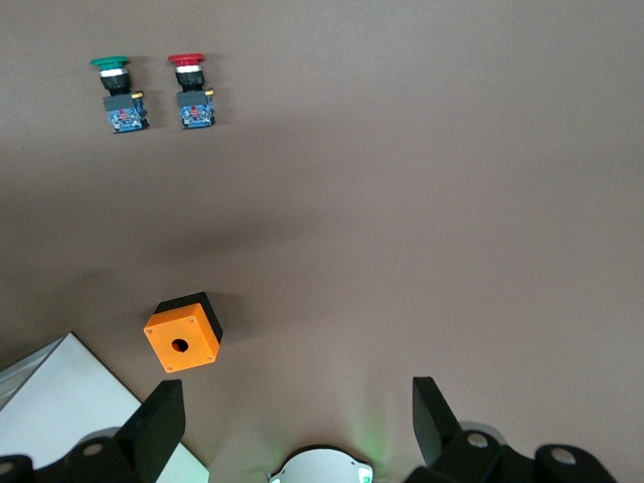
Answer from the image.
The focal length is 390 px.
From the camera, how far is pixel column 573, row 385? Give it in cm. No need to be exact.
Estimated at 66 centimetres.

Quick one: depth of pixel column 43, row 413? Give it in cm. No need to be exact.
It's 47 centimetres away.

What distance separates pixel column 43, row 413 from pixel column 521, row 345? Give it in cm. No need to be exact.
Around 68 centimetres.

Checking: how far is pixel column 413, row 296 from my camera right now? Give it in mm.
I'd say 578 millimetres.

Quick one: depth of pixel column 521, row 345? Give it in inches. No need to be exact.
It's about 25 inches away.

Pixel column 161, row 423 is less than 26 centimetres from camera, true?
yes

